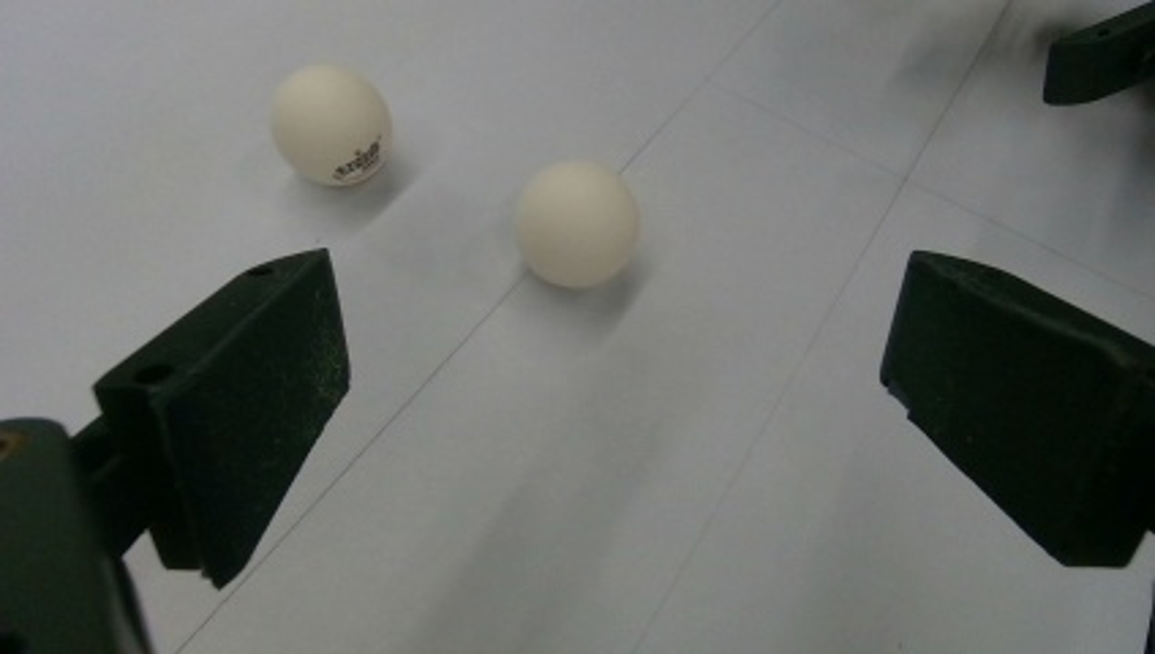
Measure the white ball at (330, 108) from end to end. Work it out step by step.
Actual size ≈ 3.8 cm
Edge pixels: (330, 66), (330, 183)
Size in the image = 183 - 66 = 117 px
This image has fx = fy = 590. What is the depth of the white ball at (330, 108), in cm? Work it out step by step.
Depth = focal length × actual size / size in the image = 590 × 3.8 / 117 = 19.2 cm
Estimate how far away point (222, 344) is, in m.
0.07
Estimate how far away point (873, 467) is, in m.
0.17
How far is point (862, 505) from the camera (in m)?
0.17
